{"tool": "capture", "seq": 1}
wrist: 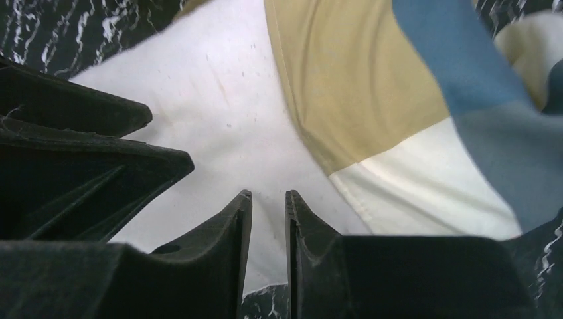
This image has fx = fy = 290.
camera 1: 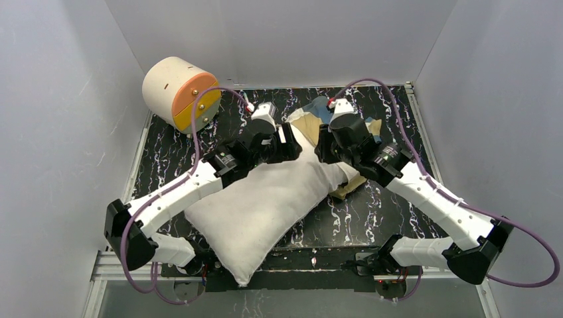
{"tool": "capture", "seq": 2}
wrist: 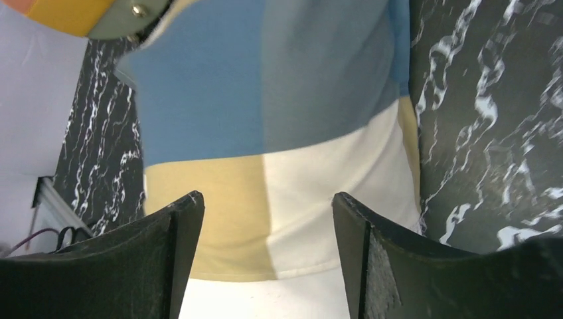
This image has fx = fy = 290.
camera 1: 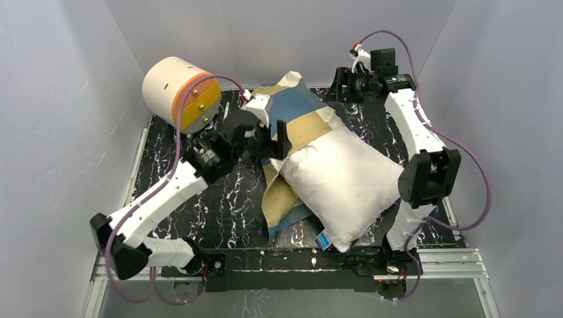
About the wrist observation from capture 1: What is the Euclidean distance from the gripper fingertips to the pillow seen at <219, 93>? I'd put it at 106mm.
